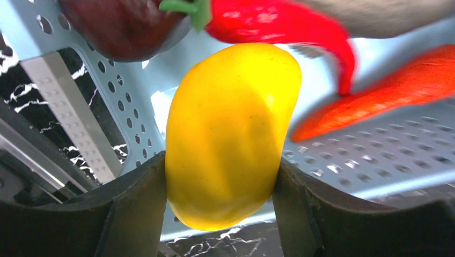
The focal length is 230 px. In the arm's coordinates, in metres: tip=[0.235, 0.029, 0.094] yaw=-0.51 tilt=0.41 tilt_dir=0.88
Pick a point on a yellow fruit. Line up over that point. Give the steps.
Yellow fruit: at (230, 134)
Going straight down, the gripper lands at: (219, 158)
Error right in the image ~ 0.003 m
Error up in the image ~ 0.035 m
Image right, in the arm's axes = (cos(yaw), sin(yaw)) = (cos(-0.51), sin(-0.51)) = (0.873, -0.488)
Image up, in the arm's axes = (-sin(yaw), cos(yaw)) = (0.488, 0.873)
Move = error right * image right + error up * image up = 0.003 * (0.873, -0.488) + 0.035 * (0.488, 0.873) = (0.020, 0.029) m
New position = tip + move = (0.235, 0.029) + (0.020, 0.029) = (0.255, 0.058) m
Length of the move = sqrt(0.020**2 + 0.029**2) = 0.035 m
Lined up already (within 0.02 m)? 0.035 >= 0.02, so no
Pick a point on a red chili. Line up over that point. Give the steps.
Red chili: at (279, 21)
Going straight down, the gripper lands at: (219, 158)
Error right in the image ~ 0.034 m
Error up in the image ~ 0.080 m
Image right, in the arm's axes = (cos(yaw), sin(yaw)) = (cos(-0.51), sin(-0.51)) = (0.873, -0.488)
Image up, in the arm's axes = (-sin(yaw), cos(yaw)) = (0.488, 0.873)
Move = error right * image right + error up * image up = 0.034 * (0.873, -0.488) + 0.080 * (0.488, 0.873) = (0.069, 0.053) m
New position = tip + move = (0.235, 0.029) + (0.069, 0.053) = (0.304, 0.082) m
Length of the move = sqrt(0.069**2 + 0.053**2) = 0.087 m
Lined up already (within 0.02 m)? 0.087 >= 0.02, so no
